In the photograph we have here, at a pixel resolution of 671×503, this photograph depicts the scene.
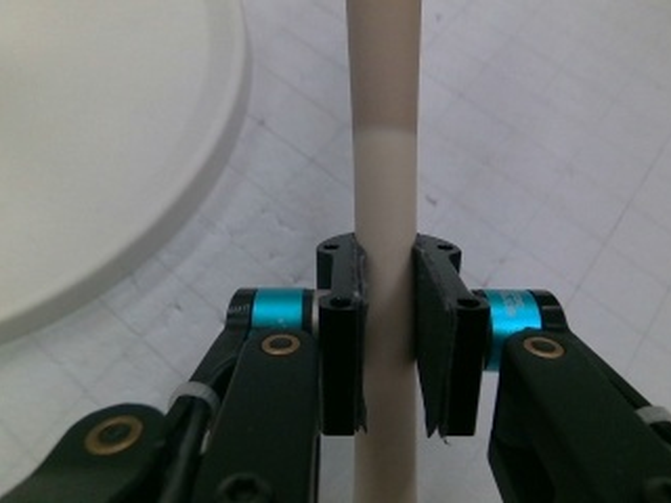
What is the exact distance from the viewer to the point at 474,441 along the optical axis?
4.98 inches

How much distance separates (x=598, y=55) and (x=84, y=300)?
0.211 metres

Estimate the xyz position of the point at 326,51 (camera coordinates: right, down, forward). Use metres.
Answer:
(-0.004, -0.078, 0.178)

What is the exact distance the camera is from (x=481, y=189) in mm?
158

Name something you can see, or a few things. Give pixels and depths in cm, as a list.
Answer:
- spatula handle (384,158): 9.3 cm

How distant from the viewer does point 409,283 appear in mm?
100

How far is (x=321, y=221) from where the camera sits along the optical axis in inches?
5.94

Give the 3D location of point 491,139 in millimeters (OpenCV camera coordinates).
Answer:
(57, -41, 166)

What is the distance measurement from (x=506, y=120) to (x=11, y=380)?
0.597 feet

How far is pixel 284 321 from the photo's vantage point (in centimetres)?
8.3

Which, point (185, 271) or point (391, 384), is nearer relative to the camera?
point (391, 384)

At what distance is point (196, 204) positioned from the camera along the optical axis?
149 mm

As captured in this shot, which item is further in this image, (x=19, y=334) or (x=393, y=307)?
(x=19, y=334)

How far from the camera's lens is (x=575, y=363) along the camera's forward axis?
0.067 meters

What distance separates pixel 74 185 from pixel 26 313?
40 mm

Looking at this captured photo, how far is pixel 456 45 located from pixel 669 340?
5.17 inches

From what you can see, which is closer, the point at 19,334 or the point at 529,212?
the point at 19,334

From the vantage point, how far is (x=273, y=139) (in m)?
0.162
